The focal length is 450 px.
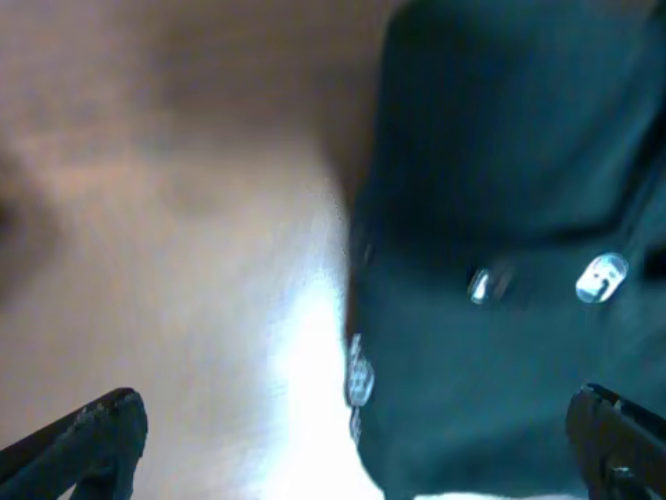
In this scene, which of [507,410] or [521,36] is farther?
[507,410]

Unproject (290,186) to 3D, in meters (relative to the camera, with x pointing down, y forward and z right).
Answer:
(-0.027, 0.195, -0.018)

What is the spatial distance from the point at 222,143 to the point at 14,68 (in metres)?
0.09

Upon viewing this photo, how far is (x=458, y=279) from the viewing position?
0.19 metres

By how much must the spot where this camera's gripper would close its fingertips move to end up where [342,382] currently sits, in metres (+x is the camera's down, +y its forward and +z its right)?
(0.027, 0.113, 0.000)

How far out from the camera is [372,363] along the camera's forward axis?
0.20 metres

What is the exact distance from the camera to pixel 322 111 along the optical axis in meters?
0.19

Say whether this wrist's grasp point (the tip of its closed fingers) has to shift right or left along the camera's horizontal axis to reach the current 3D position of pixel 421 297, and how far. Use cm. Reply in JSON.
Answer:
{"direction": "right", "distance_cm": 3.4}

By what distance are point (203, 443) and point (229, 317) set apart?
6.2 cm

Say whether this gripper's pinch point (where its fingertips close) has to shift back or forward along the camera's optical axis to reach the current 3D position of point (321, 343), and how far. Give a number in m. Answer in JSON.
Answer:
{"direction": "forward", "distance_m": 0.111}

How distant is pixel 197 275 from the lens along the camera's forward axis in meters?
0.20

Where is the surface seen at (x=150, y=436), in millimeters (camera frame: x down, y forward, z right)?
(85, 210, -83)

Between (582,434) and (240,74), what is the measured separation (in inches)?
6.81

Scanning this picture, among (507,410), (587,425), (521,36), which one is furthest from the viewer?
(507,410)

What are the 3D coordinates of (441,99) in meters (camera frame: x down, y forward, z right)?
(-0.063, 0.186, 0.046)

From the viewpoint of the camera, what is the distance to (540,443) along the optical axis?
8.18 inches

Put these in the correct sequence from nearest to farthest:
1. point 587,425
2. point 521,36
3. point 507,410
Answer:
1. point 587,425
2. point 521,36
3. point 507,410

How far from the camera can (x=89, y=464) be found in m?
0.08

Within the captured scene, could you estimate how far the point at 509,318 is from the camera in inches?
7.71

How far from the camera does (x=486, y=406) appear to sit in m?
0.20

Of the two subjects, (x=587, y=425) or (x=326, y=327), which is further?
(x=326, y=327)

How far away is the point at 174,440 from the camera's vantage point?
210 millimetres

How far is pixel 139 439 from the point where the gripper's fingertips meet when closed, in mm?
46

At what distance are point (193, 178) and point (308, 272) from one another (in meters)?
0.06

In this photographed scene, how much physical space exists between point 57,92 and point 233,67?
72 millimetres

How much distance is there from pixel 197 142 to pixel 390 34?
0.09m

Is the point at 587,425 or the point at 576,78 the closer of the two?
the point at 587,425
